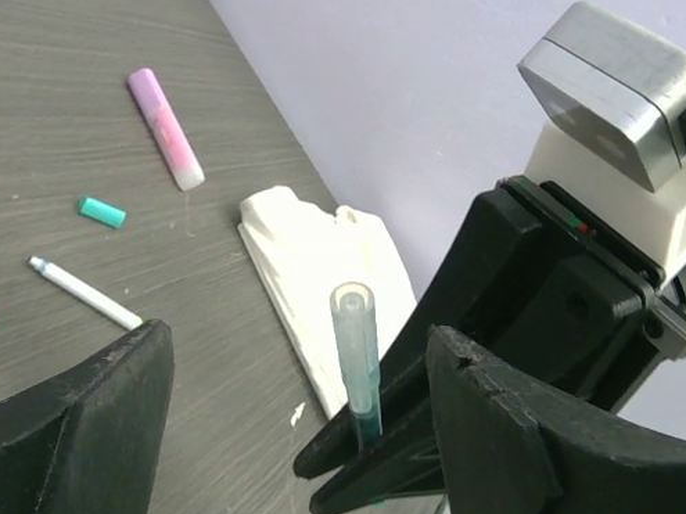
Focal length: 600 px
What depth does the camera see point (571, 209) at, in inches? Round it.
8 inches
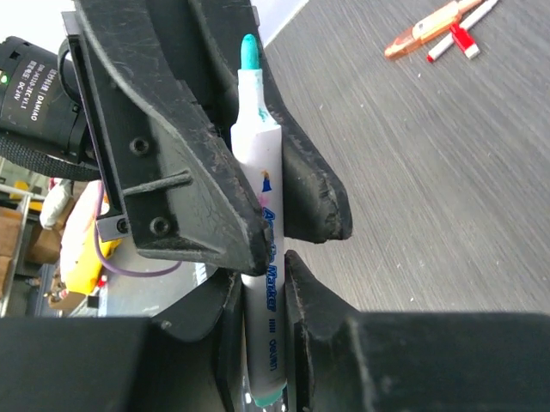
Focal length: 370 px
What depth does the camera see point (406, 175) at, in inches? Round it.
15 inches
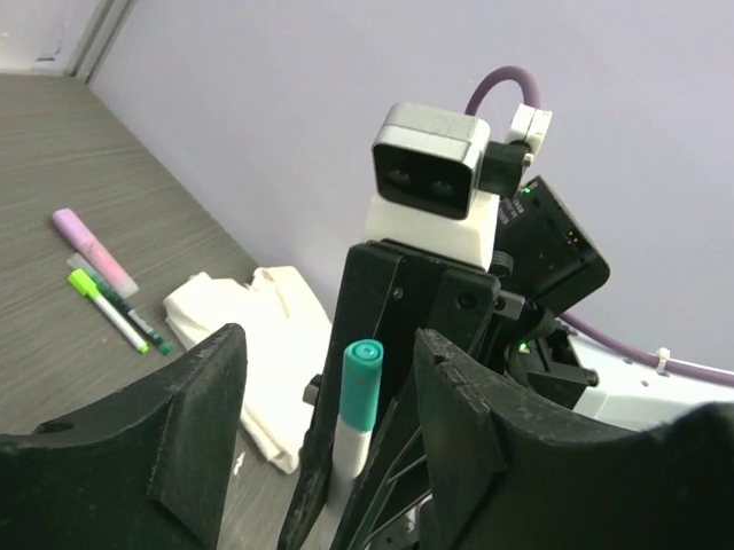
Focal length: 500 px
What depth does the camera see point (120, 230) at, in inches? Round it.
22 inches
